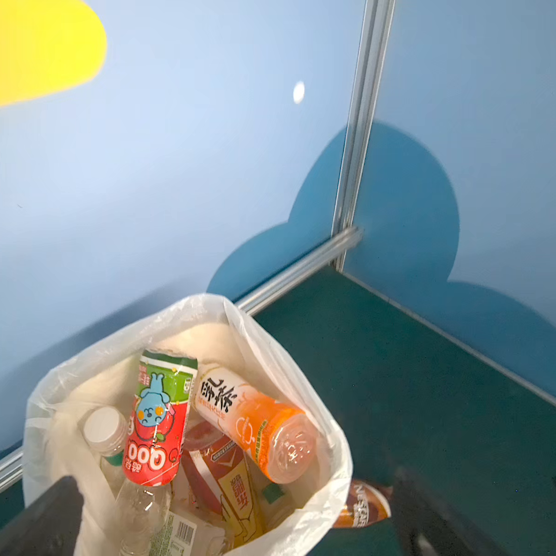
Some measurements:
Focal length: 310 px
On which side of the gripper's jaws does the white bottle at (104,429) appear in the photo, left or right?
left
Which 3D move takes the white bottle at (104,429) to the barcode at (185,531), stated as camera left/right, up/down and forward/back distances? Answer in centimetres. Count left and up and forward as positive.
(-8.2, -9.3, -0.6)
